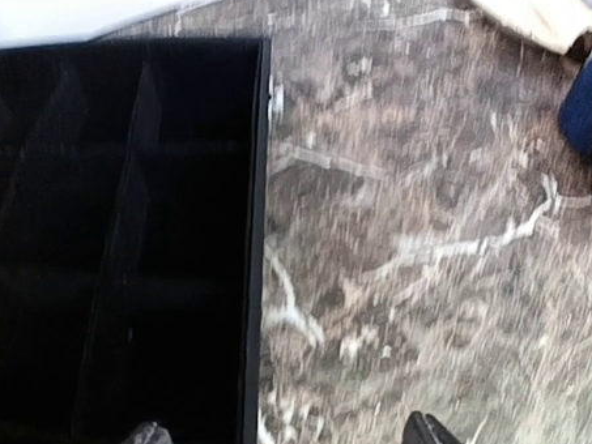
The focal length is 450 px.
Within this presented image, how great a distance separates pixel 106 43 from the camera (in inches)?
11.24

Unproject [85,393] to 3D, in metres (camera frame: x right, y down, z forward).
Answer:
(-0.099, 0.083, 0.187)

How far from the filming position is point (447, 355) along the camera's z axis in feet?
0.87

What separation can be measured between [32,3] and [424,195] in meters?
0.40

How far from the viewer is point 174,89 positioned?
0.31 m

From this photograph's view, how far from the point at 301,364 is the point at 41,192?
192mm

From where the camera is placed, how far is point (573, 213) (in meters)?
0.33

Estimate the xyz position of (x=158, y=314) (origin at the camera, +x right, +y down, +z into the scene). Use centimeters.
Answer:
(-7.7, 5.3, 24.3)

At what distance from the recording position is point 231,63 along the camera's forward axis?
0.30 m

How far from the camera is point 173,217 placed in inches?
10.81

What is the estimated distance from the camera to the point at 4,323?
21.5cm

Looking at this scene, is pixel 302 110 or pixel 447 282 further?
pixel 302 110

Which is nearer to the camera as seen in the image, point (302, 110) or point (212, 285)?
point (212, 285)

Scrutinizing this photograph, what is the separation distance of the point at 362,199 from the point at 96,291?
19.0 cm

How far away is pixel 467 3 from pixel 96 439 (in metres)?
0.56

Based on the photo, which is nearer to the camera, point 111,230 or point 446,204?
point 111,230

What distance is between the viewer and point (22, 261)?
232mm

